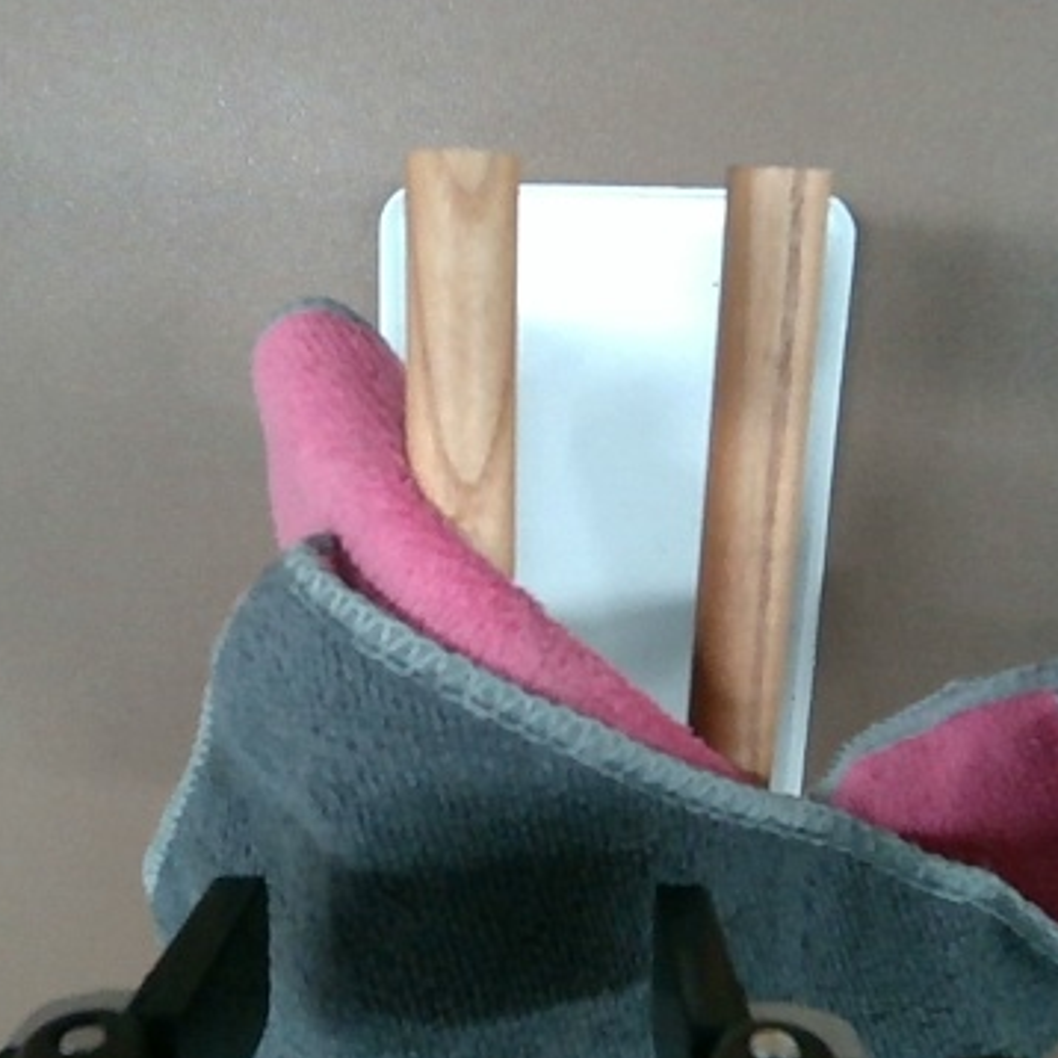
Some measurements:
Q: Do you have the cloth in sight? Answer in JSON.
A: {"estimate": true}
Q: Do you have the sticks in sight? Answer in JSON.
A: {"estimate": true}
